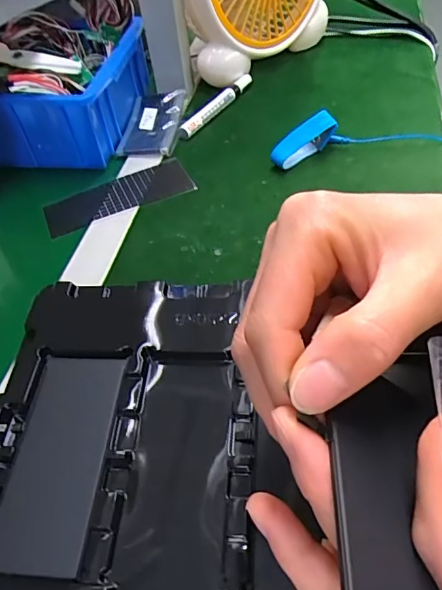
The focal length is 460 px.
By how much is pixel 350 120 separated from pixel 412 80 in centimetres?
11.4

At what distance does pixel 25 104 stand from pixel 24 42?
5.22 inches

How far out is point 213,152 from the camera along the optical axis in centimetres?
49.4

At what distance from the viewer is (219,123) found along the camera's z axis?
1.739 ft

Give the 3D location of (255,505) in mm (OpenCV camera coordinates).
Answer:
(12, 74, 160)

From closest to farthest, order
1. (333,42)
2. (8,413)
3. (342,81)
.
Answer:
(8,413) < (342,81) < (333,42)

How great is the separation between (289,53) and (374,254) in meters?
0.574

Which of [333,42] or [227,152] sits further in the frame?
[333,42]

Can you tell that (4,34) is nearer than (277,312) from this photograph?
No

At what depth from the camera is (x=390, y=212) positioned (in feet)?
0.519

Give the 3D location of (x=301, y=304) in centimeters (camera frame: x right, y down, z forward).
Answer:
(2.6, 0.3, 14.8)

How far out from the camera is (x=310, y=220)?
0.503 ft

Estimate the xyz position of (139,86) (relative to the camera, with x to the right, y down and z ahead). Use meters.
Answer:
(-0.097, -0.247, 0.544)

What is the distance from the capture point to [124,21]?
493 mm

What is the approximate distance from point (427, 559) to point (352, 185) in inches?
14.72

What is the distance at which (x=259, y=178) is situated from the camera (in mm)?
457

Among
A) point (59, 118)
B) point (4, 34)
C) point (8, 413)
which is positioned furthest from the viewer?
point (4, 34)

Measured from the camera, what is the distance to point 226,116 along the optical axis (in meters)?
0.538

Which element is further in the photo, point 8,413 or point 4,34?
point 4,34

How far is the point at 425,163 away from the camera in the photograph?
451 mm

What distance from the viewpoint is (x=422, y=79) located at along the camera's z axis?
551 mm

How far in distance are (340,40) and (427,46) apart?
115 millimetres

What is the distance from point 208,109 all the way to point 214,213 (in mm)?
169
